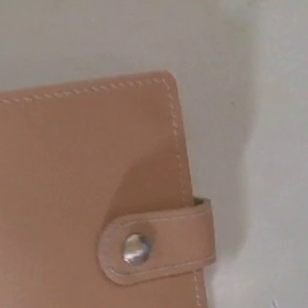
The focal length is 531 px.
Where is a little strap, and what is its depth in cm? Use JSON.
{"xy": [156, 242], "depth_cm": 16.6}
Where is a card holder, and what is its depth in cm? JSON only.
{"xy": [79, 252], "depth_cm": 16.1}
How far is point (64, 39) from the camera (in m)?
0.174
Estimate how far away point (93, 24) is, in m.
0.176
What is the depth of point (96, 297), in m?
0.164
